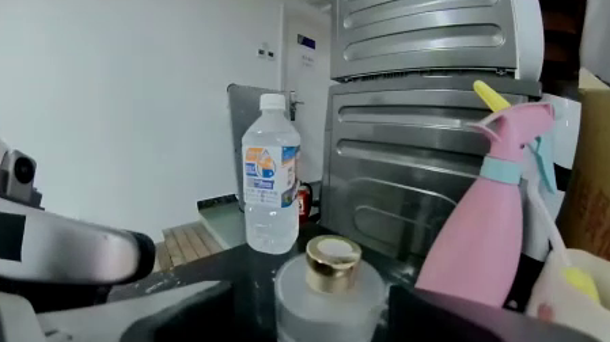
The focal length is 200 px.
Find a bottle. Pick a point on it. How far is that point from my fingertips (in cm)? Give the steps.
Where the fingertips would meet: at (294, 281), depth ≈ 10.7 cm
Bottle: at (271, 143), depth ≈ 22.7 cm
Forward = object depth - fingertip depth = 22.7 - 10.7 = 12.0 cm
Right of the fingertips ≈ -3.4 cm
Down from the fingertips ≈ -10.0 cm
Distance = √(forward² + right² + down²) = √(12.0² + (-3.4)² + (-10.0)²) = 16.0 cm
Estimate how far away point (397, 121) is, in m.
0.466
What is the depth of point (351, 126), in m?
0.566
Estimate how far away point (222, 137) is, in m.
1.792
